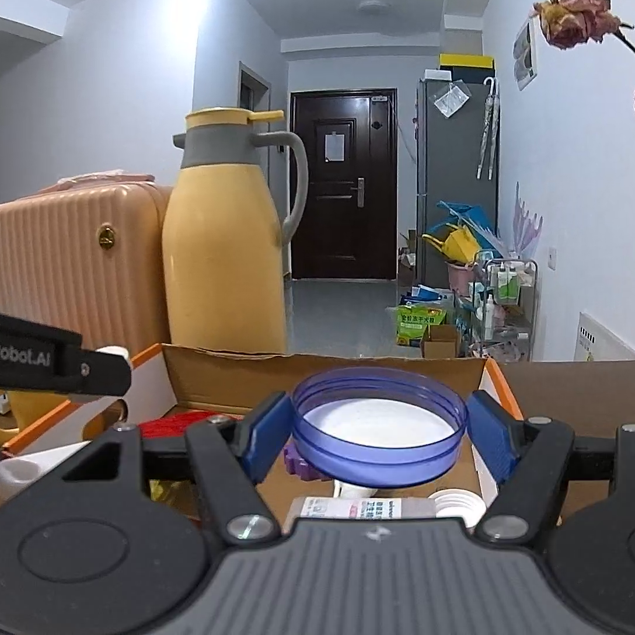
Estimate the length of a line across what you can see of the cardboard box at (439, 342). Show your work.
Real size ≈ 20.3 cm
Endpoints: (421, 342), (461, 342)
Apparent size = 461 - 421 = 40 px
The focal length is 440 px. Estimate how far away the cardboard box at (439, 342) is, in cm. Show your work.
Distance = focal length × real size / apparent size = 440 × 20.3 / 40 = 223.3 cm
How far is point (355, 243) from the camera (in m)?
4.70
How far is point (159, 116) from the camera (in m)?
2.42
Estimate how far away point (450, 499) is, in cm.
26.9
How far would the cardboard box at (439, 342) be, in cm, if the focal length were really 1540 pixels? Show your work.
Distance = focal length × real size / apparent size = 1540 × 20.3 / 40 = 781.5 cm
